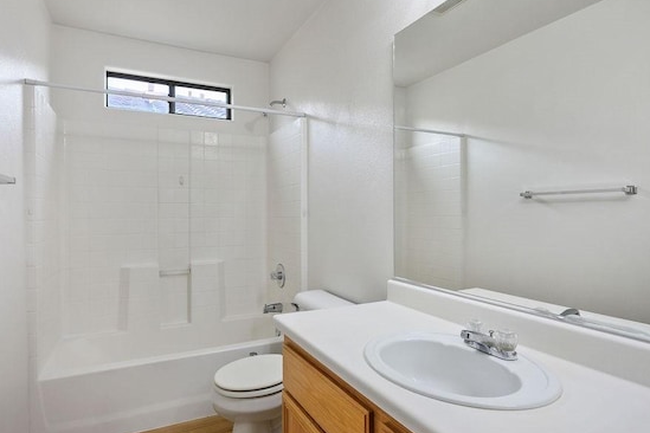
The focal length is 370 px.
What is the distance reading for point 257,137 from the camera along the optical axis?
3.28m

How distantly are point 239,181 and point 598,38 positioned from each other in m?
2.70

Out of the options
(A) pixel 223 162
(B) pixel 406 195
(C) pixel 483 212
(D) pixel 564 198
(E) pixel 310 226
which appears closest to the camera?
(D) pixel 564 198

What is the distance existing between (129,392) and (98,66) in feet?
7.50

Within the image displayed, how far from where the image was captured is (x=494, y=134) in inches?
48.7

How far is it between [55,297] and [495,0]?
9.38 feet

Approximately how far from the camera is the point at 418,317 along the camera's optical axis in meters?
1.37

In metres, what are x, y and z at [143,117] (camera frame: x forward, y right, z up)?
(2.90, -1.43, 0.78)

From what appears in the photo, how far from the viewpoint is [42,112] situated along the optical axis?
2.10 metres

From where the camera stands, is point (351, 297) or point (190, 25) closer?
point (351, 297)

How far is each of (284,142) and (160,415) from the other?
6.49 ft

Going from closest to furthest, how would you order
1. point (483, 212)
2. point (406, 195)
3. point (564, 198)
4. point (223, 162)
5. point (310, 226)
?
point (564, 198), point (483, 212), point (406, 195), point (310, 226), point (223, 162)

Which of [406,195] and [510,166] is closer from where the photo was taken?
[510,166]

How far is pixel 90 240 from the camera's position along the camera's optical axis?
8.88ft

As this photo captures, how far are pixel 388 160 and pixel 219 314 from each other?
2.03m

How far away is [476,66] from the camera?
1.29 m

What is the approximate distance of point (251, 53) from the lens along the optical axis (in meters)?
3.10

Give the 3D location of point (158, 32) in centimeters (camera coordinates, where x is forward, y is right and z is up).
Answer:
(271, -123, 136)

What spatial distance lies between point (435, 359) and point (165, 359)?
1.58m

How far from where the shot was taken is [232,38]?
2.82 meters

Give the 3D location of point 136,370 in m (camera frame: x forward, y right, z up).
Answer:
(1.98, -1.01, -0.83)

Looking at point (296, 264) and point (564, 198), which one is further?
point (296, 264)

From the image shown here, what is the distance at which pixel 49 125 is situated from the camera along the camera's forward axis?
2306 mm
